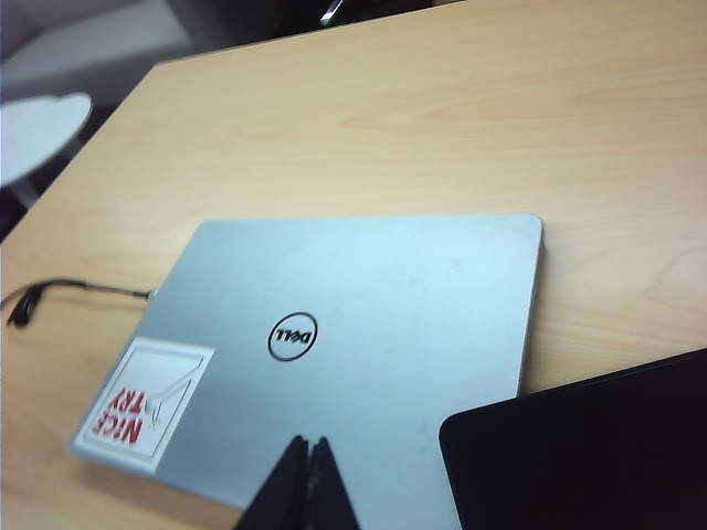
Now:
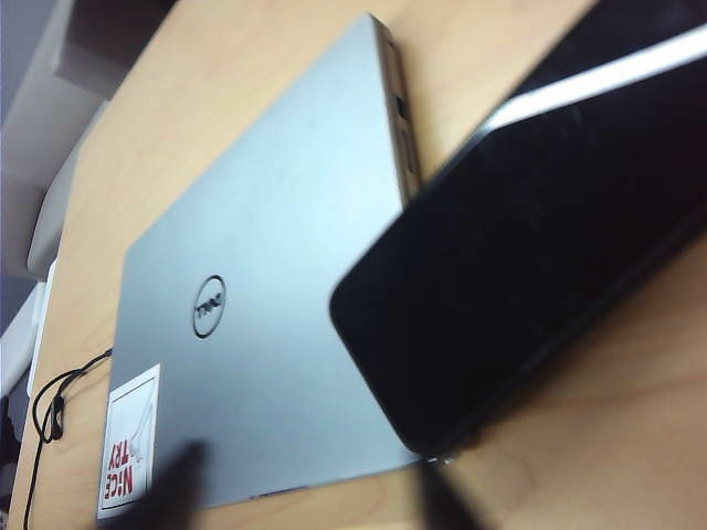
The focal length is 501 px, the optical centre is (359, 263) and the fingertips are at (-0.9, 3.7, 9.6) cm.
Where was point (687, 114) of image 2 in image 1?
out of view
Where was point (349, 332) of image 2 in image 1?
[452, 457]
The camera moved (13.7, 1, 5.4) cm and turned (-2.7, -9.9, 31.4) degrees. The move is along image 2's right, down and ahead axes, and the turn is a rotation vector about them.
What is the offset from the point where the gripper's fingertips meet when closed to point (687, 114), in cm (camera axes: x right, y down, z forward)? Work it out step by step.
Same point in image 1: out of view, so can't triangulate
Estimated depth ~ 14.4 cm
Right of the camera = (x - centre x) * depth / focal length = (687 - 359) * 14.4 / 501 = 9.4 cm
Down from the camera = (y - centre y) * depth / focal length = (114 - 263) * 14.4 / 501 = -4.3 cm
From the fingertips = (right, down, depth) - fingertips = (9.4, -4.3, 14.4) - (-0.9, 3.7, 9.6) = (10.3, -8.0, 4.8) cm
Would the fingertips close on that exact spot? no
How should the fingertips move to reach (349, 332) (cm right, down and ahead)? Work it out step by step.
Same point in image 1: (452, 457)
Lens distortion: small
With the camera's turn undone = (452, 457) rotated by (2.7, 9.9, -31.4) degrees = (627, 339)
Parallax in x = 627 - 349 = 278 px
Pixels from centre = 627 - 359 = 268 px
Depth = (focal length * move right - pixels from centre * move ahead) / parallax = (501 * 13.7 - 268 * 5.4) / 278 = (6863.7 - 1447.2) / 278 = 5416.5 / 278 = 19.5 cm
Right of the camera = (x - centre x) * depth / focal length = (349 - 359) * 19.5 / 501 = -0.4 cm
Down from the camera = (y - centre y) * depth / focal length = (332 - 263) * 19.5 / 501 = 2.7 cm
From the fingertips = (right, down, depth) - fingertips = (-0.4, 2.7, 19.5) - (-0.9, 3.7, 9.6) = (0.5, -1.0, 9.9) cm
Would the fingertips close on that exact spot? no
